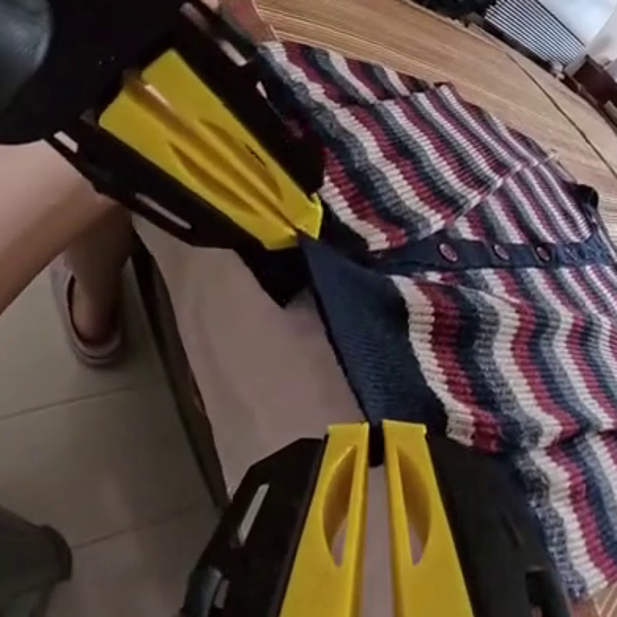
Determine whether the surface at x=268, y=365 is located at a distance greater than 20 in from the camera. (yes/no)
No
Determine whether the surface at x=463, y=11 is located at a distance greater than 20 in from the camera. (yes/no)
Yes
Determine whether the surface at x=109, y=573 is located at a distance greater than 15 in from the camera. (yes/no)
Yes
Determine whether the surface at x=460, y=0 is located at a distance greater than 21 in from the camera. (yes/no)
Yes
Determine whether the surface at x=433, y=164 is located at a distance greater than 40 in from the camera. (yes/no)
No
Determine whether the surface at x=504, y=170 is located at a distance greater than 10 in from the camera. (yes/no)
Yes
